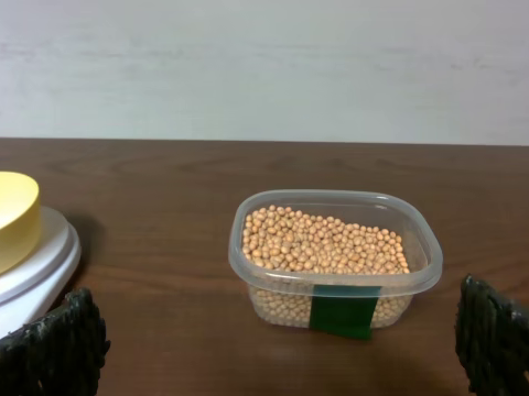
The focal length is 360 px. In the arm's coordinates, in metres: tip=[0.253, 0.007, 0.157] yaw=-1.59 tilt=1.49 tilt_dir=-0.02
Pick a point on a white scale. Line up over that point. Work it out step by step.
White scale: pixel (21, 279)
Going straight down, the gripper lands: below the image
Offset right in the image: about -0.199 m
Offset up in the image: about 0.148 m
Image right, in the arm's axes = (cos(yaw), sin(yaw)) = (cos(-1.59), sin(-1.59)) = (-0.019, -1.000)
Image up, in the arm's axes = (-sin(yaw), cos(yaw)) = (1.000, -0.019)
Move = offset right * image right + offset up * image up = -0.199 * (-0.019, -1.000) + 0.148 * (1.000, -0.019) = (0.152, 0.196) m
Target = tip + move = (0.253, 0.007) + (0.152, 0.196) = (0.405, 0.203) m
Distance to move = sqrt(0.152^2 + 0.196^2) = 0.248 m
Lined up already (within 0.02 m)? 0.248 >= 0.02, so no
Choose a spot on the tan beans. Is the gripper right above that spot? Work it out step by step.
Tan beans: pixel (324, 242)
Going straight down, the gripper lands: below the image
Offset right in the image: about 0.046 m
Offset up in the image: about 0.184 m
Image right, in the arm's axes = (cos(yaw), sin(yaw)) = (cos(-1.59), sin(-1.59)) = (-0.019, -1.000)
Image up, in the arm's axes = (-sin(yaw), cos(yaw)) = (1.000, -0.019)
Move = offset right * image right + offset up * image up = 0.046 * (-0.019, -1.000) + 0.184 * (1.000, -0.019) = (0.183, -0.049) m
Target = tip + move = (0.253, 0.007) + (0.183, -0.049) = (0.436, -0.042) m
Distance to move = sqrt(0.183^2 + (-0.049)^2) = 0.189 m
Lined up (within 0.02 m)? 0.189 >= 0.02, so no
